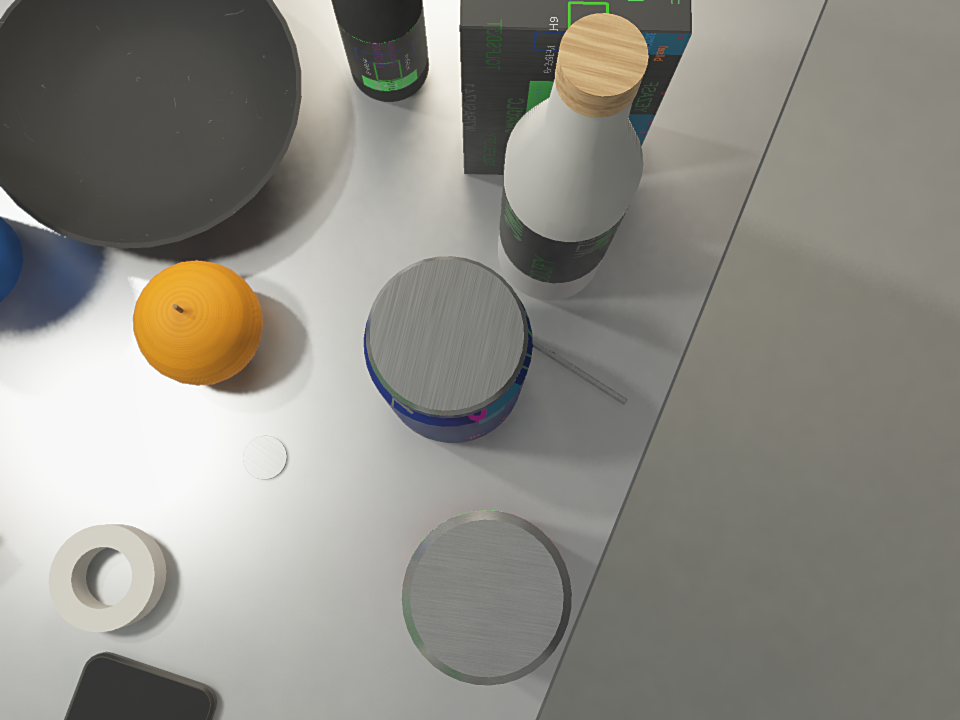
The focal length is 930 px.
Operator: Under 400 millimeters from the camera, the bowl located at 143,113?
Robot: no
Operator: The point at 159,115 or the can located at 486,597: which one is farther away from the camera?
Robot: the point at 159,115
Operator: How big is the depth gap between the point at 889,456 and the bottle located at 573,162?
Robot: 940 millimeters
